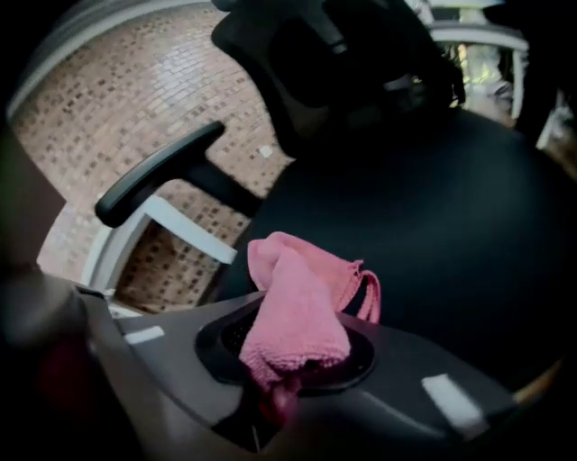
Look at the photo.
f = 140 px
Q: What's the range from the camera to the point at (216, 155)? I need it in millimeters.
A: It's roughly 857 millimeters from the lens.
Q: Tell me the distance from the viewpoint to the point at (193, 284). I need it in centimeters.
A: About 86 centimeters.
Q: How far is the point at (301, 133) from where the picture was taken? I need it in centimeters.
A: Approximately 32 centimeters.
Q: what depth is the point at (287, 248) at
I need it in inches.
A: The point at (287, 248) sits about 5 inches away.
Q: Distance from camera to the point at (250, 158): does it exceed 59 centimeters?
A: yep
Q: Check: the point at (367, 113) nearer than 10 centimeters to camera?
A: nope
